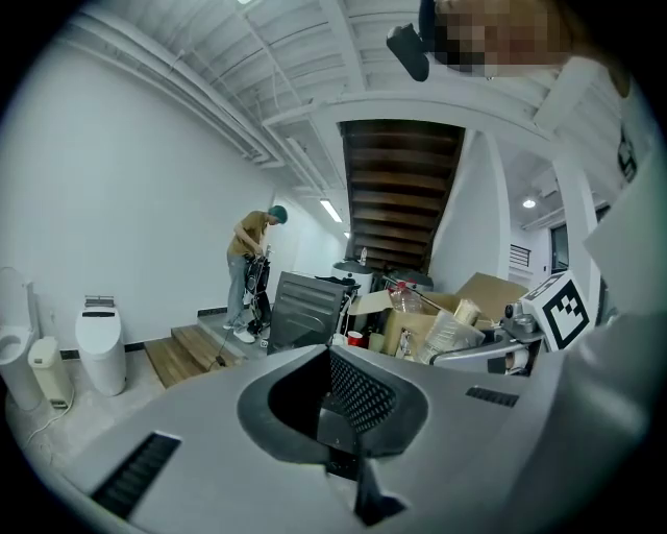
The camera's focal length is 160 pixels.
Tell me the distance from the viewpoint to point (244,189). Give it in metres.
Approximately 2.00 metres.
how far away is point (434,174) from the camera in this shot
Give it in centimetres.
Approximately 154 centimetres.
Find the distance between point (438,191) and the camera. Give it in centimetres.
Approximately 161 centimetres.
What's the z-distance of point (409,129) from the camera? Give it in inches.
Approximately 49 inches.
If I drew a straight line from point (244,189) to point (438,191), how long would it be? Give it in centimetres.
Approximately 262 centimetres.
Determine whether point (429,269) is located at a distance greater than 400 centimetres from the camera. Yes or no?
No.
